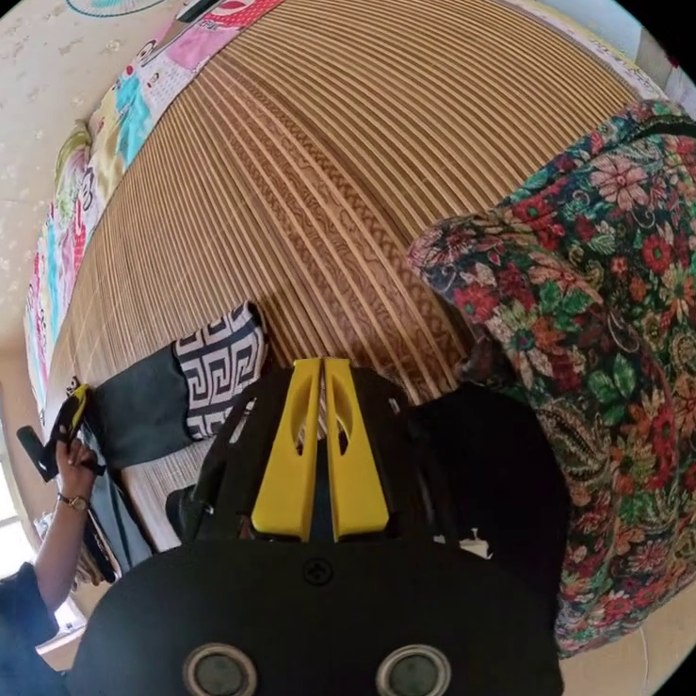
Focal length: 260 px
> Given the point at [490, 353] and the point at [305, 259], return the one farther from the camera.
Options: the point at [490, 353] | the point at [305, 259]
the point at [305, 259]
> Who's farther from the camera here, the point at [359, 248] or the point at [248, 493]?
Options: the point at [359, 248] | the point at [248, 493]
the point at [359, 248]
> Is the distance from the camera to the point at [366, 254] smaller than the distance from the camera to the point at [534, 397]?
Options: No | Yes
No
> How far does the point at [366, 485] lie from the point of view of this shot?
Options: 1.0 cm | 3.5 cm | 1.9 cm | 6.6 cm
6.6 cm
